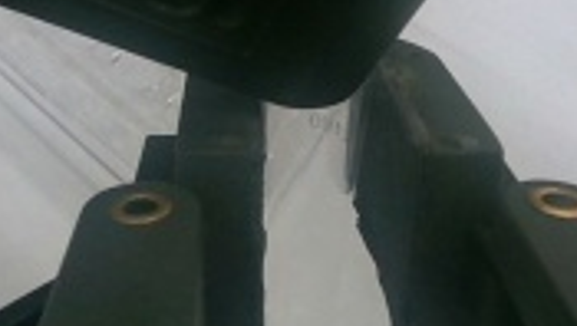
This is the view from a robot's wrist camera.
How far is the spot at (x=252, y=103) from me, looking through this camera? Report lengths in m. 0.093 m, roughly.
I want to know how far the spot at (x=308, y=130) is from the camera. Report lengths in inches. Depth: 9.2 in.
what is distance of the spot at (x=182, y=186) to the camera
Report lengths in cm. Close to 7.8 cm.
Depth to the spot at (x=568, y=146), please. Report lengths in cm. It's about 23.7 cm away.
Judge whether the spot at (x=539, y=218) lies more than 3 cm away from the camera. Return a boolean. true
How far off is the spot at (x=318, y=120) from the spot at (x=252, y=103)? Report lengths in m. Looks like 0.143 m.
